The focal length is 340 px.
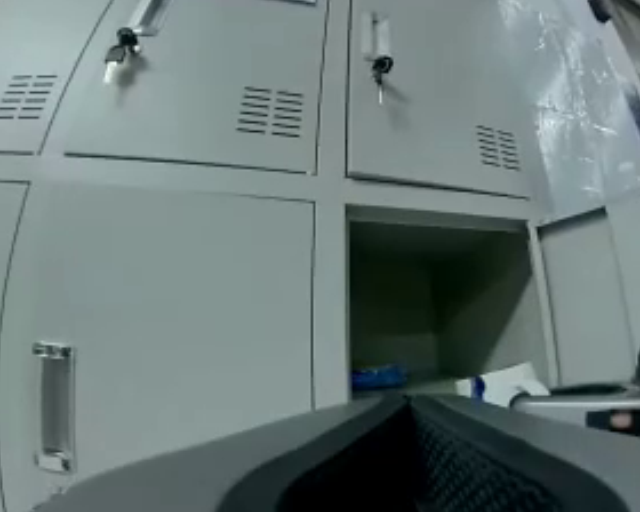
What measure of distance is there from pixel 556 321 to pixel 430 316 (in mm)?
412

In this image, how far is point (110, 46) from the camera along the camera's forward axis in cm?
35.2

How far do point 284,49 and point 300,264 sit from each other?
0.869 feet

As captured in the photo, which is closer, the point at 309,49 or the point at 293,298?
the point at 293,298

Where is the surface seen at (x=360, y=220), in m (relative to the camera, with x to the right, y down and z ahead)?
(0.043, -0.038, 0.370)

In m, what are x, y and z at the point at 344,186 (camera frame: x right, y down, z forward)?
(0.024, -0.072, 0.353)

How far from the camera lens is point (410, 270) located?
0.77 m

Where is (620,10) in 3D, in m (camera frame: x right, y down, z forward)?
(3.077, -2.666, 2.242)

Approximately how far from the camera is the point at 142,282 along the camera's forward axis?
0.30 metres

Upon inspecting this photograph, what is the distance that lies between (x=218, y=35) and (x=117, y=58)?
0.392 feet

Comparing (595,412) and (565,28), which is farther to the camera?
(565,28)

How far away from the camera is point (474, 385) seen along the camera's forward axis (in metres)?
0.28

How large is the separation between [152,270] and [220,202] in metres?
0.09

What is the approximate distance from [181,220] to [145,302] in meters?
0.08

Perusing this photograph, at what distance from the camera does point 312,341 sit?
31.3cm

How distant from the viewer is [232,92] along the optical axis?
360 mm

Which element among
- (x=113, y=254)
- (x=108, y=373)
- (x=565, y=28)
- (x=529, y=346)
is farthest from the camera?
(x=565, y=28)

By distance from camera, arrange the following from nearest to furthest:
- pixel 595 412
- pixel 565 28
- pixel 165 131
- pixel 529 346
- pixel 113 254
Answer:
pixel 595 412 → pixel 113 254 → pixel 165 131 → pixel 529 346 → pixel 565 28

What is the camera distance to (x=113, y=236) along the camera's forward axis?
0.31m

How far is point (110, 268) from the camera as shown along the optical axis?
300 mm

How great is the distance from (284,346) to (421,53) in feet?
1.35

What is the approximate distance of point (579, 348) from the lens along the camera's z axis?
1.038 ft
